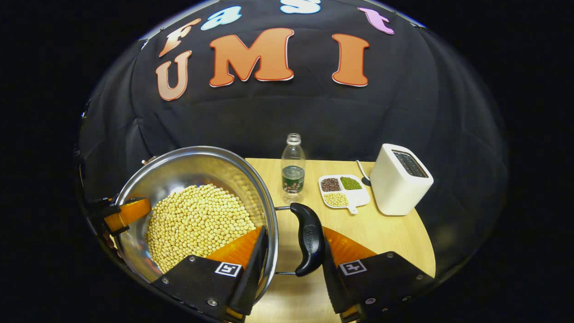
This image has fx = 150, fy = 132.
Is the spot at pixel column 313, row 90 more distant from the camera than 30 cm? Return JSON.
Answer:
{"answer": true}
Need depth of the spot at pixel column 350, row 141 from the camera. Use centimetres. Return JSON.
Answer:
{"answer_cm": 67.4}
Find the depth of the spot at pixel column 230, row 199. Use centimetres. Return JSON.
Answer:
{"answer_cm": 20.3}
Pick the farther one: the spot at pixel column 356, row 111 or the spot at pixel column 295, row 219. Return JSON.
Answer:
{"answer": "spot at pixel column 356, row 111"}
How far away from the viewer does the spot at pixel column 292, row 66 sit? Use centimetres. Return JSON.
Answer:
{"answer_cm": 47.0}
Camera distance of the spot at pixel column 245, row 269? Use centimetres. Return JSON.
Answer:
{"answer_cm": 6.3}
